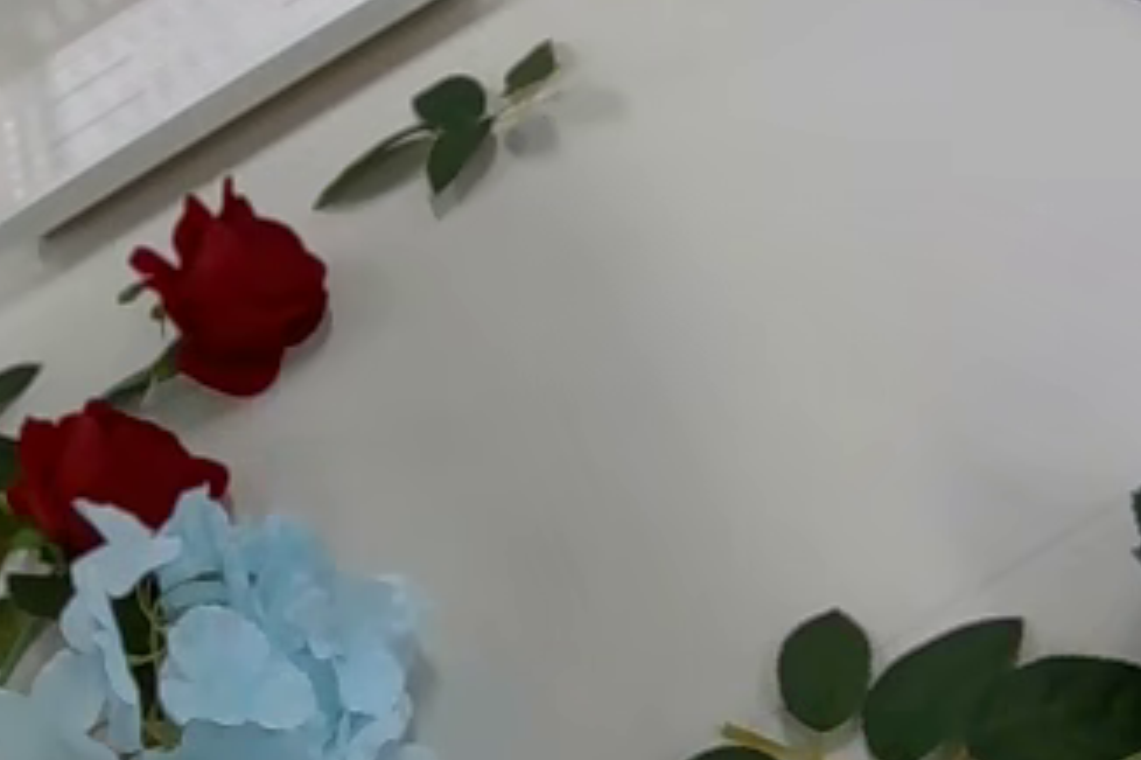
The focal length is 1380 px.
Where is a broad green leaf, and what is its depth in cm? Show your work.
Pixel: (936, 695)
Edge pixels: (865, 731), (1015, 656)
Span in the image = sqrt((1015 - 865)^2 + (731 - 656)^2) = 168 px
Real span ≈ 4.7 cm
Distance from the camera = focal length * real span / span in the image = 1380 * 4.7 / 168 = 38.6 cm
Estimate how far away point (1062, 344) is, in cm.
46.5
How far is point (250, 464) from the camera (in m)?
0.606
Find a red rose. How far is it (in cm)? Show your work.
Pixel: (236, 299)
Edge pixels: (175, 234), (285, 351)
Span in the image = sqrt((285 - 175)^2 + (351 - 234)^2) = 161 px
Real span ≈ 7.4 cm
Distance from the camera = focal length * real span / span in the image = 1380 * 7.4 / 161 = 63.4 cm
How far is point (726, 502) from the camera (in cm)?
48.1
